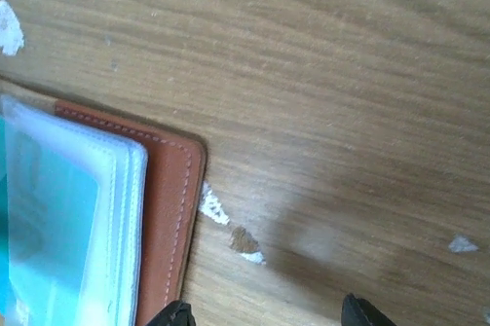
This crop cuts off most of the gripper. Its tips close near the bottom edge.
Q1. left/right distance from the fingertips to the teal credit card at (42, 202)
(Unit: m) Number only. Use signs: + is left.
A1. 0.078

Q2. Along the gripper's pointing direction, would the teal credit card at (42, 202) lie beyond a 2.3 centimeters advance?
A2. Yes

